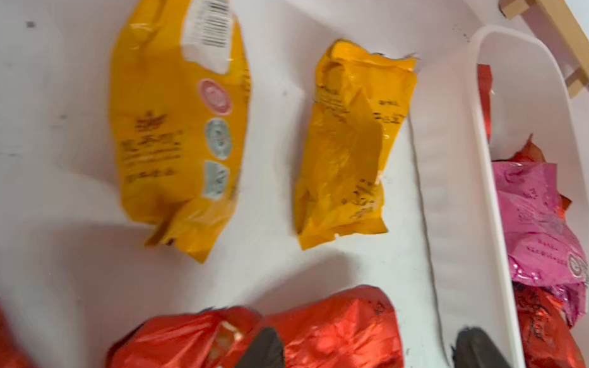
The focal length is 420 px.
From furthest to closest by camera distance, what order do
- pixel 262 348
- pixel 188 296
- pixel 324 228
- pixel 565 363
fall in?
pixel 565 363 → pixel 324 228 → pixel 188 296 → pixel 262 348

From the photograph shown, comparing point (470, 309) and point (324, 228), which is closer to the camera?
point (324, 228)

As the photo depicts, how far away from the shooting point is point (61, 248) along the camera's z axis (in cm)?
17.6

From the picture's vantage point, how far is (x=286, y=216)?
0.768ft

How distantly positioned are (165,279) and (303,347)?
6.6 cm

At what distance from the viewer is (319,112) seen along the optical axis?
9.03 inches

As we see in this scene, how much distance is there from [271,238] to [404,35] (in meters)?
0.182

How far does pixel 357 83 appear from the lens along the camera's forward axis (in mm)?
209

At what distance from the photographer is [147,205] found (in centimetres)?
15.2

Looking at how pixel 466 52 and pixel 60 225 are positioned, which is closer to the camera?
pixel 60 225

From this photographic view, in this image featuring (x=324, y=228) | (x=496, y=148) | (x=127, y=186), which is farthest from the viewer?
(x=496, y=148)

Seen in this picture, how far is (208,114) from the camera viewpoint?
0.499ft

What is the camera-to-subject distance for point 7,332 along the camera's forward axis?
0.146 metres

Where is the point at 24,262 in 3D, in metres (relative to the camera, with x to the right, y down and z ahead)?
(-0.090, 0.023, 0.170)

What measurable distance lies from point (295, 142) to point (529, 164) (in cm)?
21.4

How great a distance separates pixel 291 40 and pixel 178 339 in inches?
6.07

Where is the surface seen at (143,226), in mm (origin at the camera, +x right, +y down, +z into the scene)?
(-60, 15, 193)

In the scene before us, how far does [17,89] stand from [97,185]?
42 mm

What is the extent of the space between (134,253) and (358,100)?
116 mm

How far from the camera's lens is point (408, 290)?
0.284 meters

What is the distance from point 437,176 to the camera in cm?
27.6

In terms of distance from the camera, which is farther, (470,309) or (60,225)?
(470,309)

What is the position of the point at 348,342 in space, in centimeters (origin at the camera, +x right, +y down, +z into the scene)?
(2.7, 6.9, 21.2)
